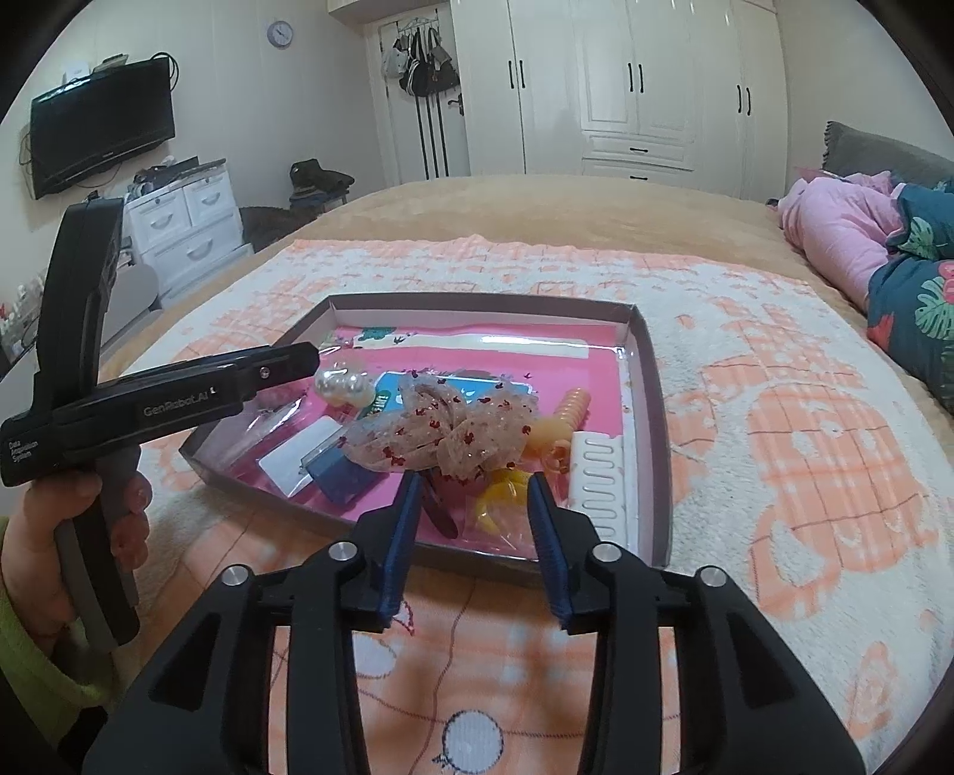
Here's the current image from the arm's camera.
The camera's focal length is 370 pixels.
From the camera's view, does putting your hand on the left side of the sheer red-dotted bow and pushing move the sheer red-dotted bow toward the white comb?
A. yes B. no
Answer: A
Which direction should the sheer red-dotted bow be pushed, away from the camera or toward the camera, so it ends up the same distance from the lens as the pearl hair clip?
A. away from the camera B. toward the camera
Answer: A
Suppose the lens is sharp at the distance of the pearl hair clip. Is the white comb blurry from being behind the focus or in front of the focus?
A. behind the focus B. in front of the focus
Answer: B
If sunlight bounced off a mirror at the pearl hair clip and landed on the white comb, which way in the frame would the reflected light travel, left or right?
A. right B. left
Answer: A
